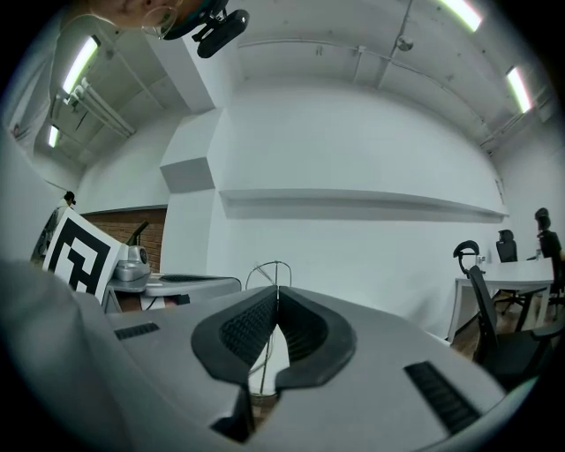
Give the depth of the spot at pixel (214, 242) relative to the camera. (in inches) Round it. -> 29 in
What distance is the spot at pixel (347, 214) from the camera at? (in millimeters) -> 874 mm
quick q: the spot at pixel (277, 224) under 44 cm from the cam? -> No
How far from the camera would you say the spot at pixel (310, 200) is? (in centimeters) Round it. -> 91 cm
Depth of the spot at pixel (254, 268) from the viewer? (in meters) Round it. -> 0.84 m
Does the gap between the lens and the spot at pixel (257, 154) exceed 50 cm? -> Yes
